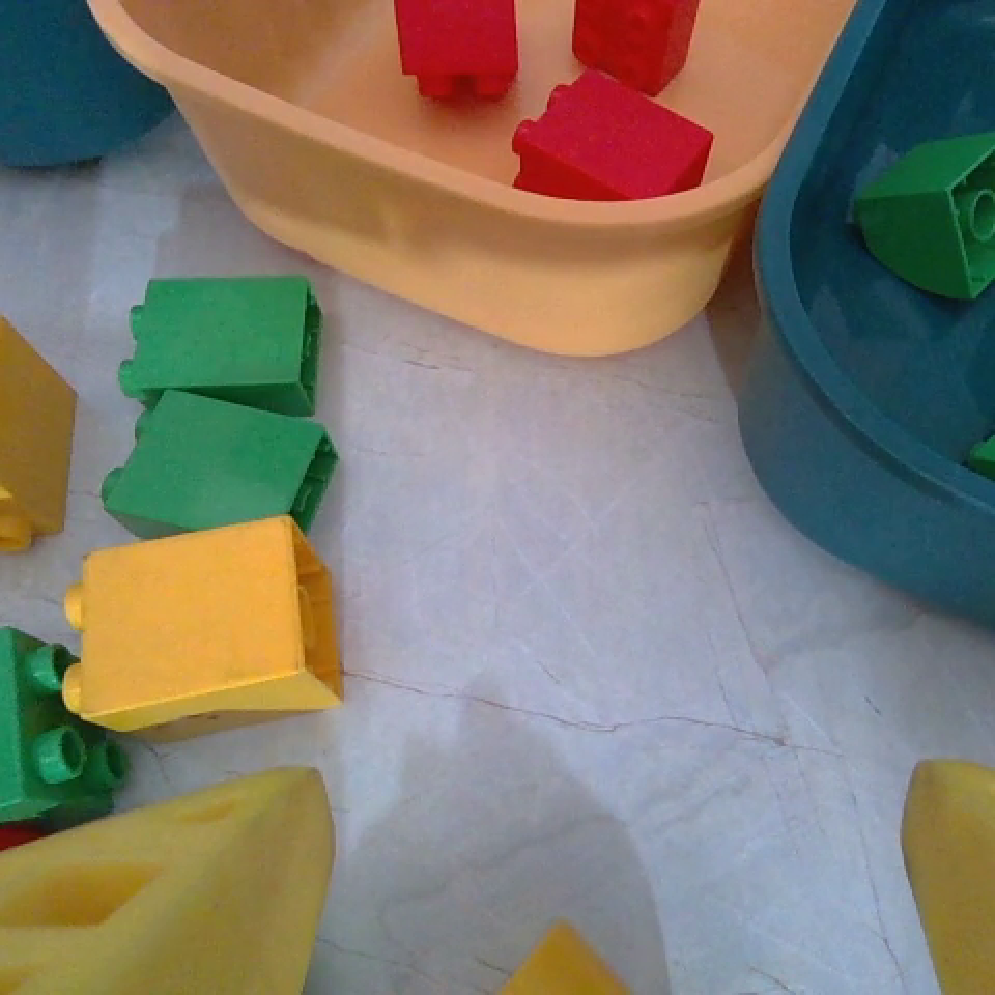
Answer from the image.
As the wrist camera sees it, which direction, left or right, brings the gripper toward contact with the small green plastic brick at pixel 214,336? left
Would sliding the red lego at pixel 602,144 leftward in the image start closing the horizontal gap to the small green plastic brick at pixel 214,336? yes
